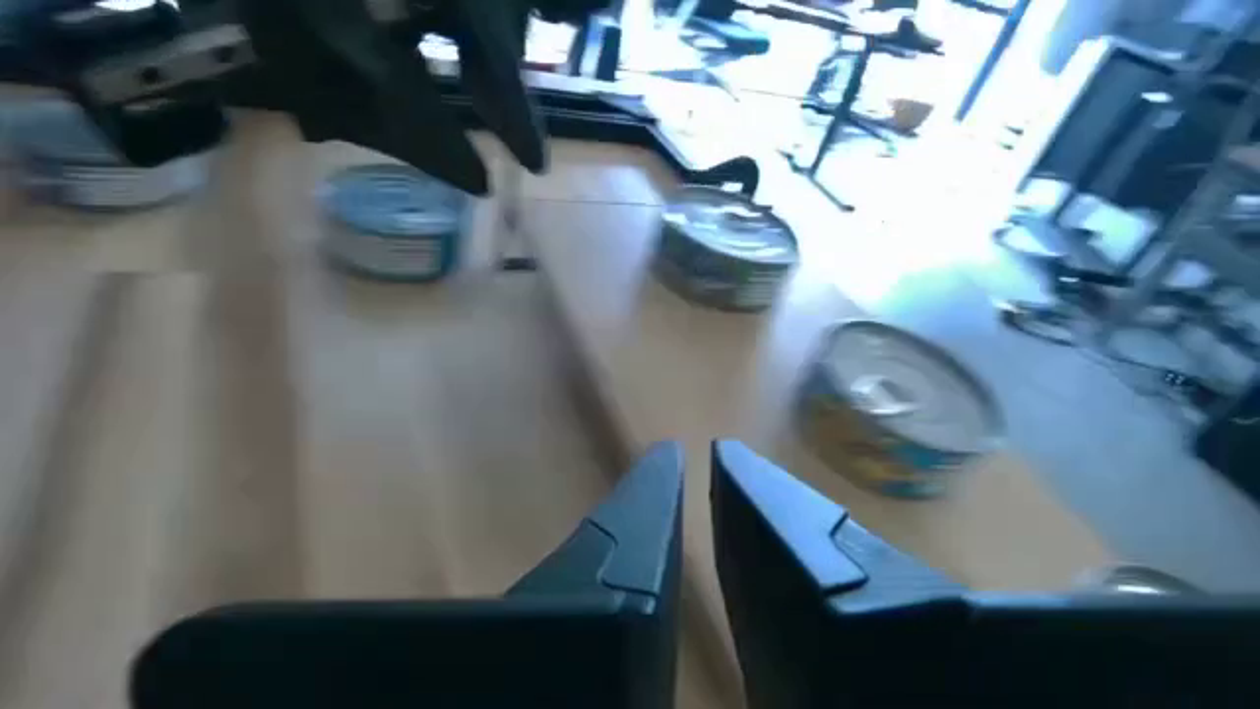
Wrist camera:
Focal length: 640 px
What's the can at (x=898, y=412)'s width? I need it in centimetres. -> 7.5 centimeters
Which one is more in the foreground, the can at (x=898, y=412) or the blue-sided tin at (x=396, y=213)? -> the can
